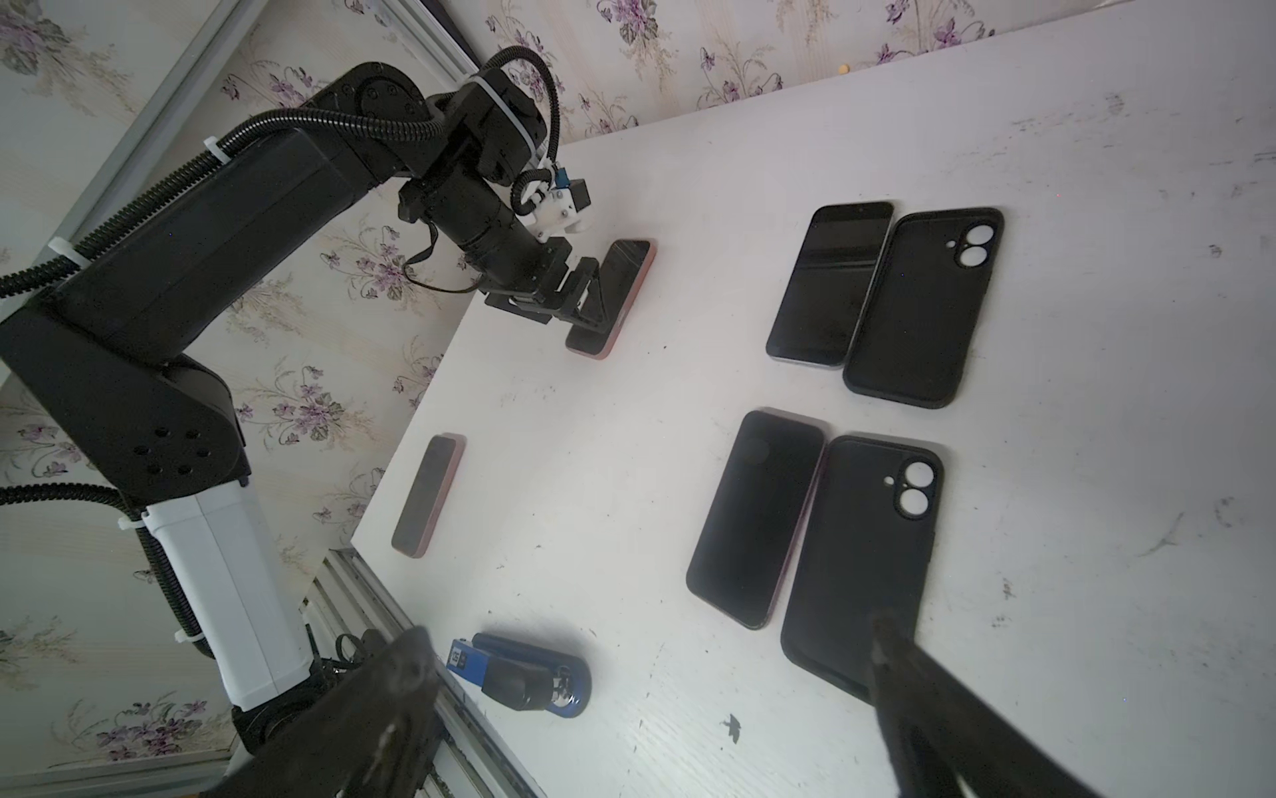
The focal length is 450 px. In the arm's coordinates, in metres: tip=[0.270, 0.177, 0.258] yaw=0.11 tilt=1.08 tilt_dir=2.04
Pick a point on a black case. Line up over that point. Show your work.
Black case: pixel (919, 317)
Spot straight below the gripper: (865, 654)
Gap right in the image ≈ 0.087 m
Gap up in the image ≈ 0.206 m
Image right, in the arm's axes = (cos(yaw), sin(yaw)) = (cos(0.11), sin(0.11)) = (0.994, 0.110)
Image up, in the arm's axes = (-sin(yaw), cos(yaw)) = (-0.110, 0.994)
Move = gap right × image right + gap up × image up = 0.087 × (0.994, 0.110) + 0.206 × (-0.110, 0.994) = (0.064, 0.214) m
New position = tip + move = (0.270, 0.177) + (0.064, 0.214) = (0.334, 0.391) m
Distance to move = √(0.064² + 0.214²) = 0.223 m
Lined up before the move (within 0.02 m)? 0.223 ≥ 0.02, so no
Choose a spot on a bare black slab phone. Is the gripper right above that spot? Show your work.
Bare black slab phone: pixel (768, 475)
Spot straight below the gripper: (865, 654)
Gap right in the image ≈ -0.042 m
Gap up in the image ≈ 0.115 m
Image right, in the arm's axes = (cos(yaw), sin(yaw)) = (cos(0.11), sin(0.11)) = (0.994, 0.110)
Image up, in the arm's axes = (-sin(yaw), cos(yaw)) = (-0.110, 0.994)
Move = gap right × image right + gap up × image up = -0.042 × (0.994, 0.110) + 0.115 × (-0.110, 0.994) = (-0.054, 0.110) m
New position = tip + move = (0.270, 0.177) + (-0.054, 0.110) = (0.216, 0.287) m
Distance to move = √((-0.054)² + 0.110²) = 0.123 m
Lined up (within 0.02 m)? 0.123 ≥ 0.02, so no
